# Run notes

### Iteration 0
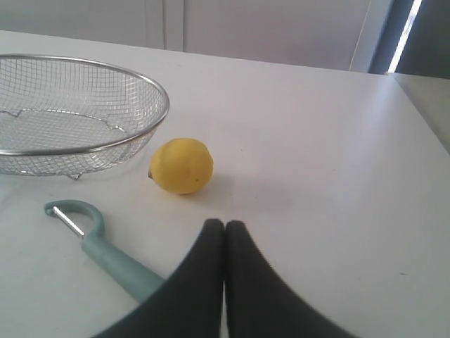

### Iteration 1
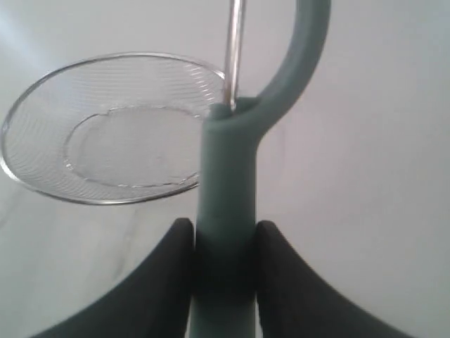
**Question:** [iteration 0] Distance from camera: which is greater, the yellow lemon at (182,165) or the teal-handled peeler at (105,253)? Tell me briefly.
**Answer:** The yellow lemon is further.

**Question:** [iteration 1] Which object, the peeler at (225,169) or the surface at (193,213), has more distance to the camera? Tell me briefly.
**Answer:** The more distant is the surface at (193,213).

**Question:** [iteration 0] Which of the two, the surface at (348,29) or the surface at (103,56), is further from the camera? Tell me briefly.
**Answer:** The surface at (348,29) lies farther out.

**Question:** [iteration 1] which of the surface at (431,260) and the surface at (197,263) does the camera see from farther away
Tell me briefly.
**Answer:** The surface at (431,260) is the more distant one.

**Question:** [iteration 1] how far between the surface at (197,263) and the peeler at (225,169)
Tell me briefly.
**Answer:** Around 0.029m.

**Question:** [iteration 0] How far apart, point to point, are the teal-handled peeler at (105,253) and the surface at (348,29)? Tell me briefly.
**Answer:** Straight line: 0.943m.

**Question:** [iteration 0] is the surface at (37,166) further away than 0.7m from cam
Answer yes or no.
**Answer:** No

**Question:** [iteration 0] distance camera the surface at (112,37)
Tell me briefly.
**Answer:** Close to 1.077m.

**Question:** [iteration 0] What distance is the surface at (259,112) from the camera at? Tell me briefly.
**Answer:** Depth: 0.533m.

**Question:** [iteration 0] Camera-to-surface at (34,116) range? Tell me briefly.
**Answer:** Its depth is about 0.468m.

